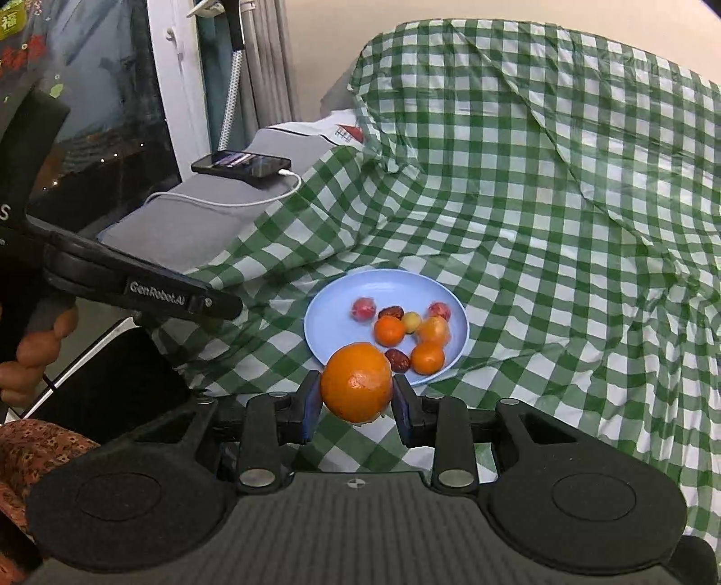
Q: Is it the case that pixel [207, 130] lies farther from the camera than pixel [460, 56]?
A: yes
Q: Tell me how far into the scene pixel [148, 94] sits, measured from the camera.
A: 1.093 m
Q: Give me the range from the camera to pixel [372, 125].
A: 0.637 m
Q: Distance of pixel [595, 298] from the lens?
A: 0.440 m
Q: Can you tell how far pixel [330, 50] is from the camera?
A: 0.878 m
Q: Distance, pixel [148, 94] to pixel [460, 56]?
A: 1.351 m
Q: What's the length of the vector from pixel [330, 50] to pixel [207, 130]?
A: 0.484 m
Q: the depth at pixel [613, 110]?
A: 0.453 m
